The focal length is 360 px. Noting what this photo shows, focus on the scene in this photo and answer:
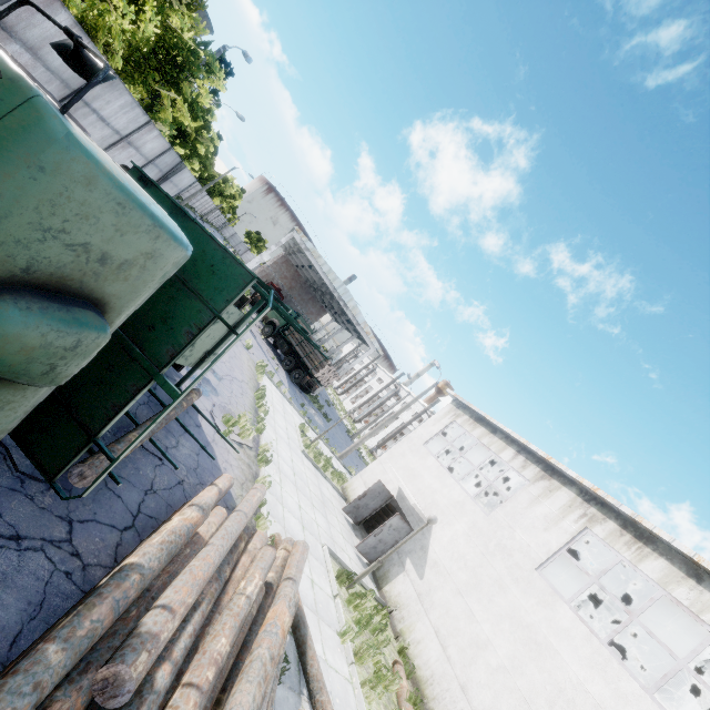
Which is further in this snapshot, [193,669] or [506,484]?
[506,484]

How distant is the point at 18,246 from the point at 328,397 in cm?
5256

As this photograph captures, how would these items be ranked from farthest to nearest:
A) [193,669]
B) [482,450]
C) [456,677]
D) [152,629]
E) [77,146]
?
[482,450], [456,677], [193,669], [152,629], [77,146]

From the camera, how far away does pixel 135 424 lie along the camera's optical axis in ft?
21.1

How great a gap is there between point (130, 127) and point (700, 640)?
2677cm

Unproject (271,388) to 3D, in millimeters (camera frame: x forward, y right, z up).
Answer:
(20469, -4829, -1951)

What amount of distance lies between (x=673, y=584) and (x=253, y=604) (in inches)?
409

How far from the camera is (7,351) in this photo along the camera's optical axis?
97.7 inches

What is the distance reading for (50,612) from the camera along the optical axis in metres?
3.56

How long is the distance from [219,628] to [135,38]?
1226 cm

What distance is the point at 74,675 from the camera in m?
2.75

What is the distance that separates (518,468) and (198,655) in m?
13.1

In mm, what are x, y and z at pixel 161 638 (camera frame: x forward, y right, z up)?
(3221, -1756, -2572)

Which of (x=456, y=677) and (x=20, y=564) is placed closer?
(x=20, y=564)

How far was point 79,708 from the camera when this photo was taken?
104 inches

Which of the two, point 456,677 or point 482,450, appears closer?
point 456,677

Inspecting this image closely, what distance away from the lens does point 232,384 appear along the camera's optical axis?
14281 mm

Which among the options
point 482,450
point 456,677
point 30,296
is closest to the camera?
point 30,296

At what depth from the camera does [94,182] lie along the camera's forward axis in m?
2.43

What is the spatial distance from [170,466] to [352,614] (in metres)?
6.83

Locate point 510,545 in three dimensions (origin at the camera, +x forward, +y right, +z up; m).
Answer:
(11.82, 5.19, -6.33)

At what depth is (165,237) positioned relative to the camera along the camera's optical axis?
125 inches

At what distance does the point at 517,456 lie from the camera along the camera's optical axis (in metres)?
14.5
